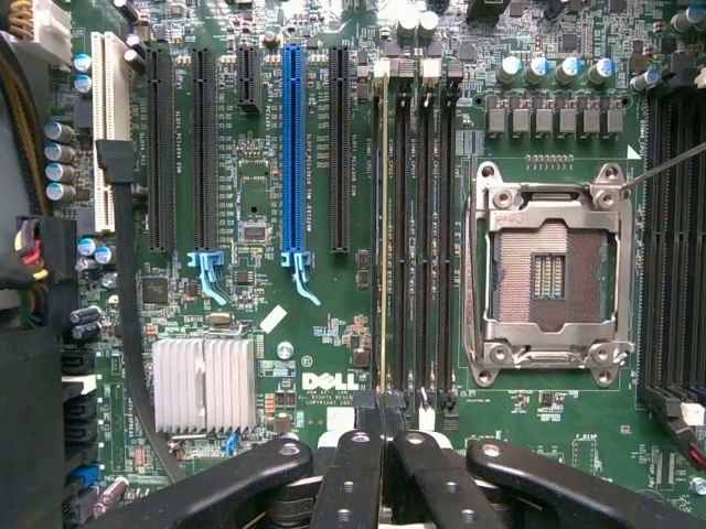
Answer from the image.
<question>What is the distance between the empty processor socket located at (548,274) and pixel (363,84), measured point to point (mm)?</question>
<answer>122 mm.</answer>
<question>So how far away from us is pixel (538,116) in this picture (mm)?</question>
<answer>191 mm.</answer>
<question>Quick one: depth of the empty processor socket located at (548,274) (mm)?</question>
<answer>199 mm.</answer>
<question>Estimate the distance from the camera to pixel (626,141). (Unit: mm)</question>
<answer>197 mm.</answer>
<question>How far away does pixel (420,298) sit from the point where this was shot (mm)?</question>
<answer>199 mm.</answer>
<question>what is distance of pixel (307,191) to the camera
(Unit: mm)</question>
<answer>201 mm.</answer>
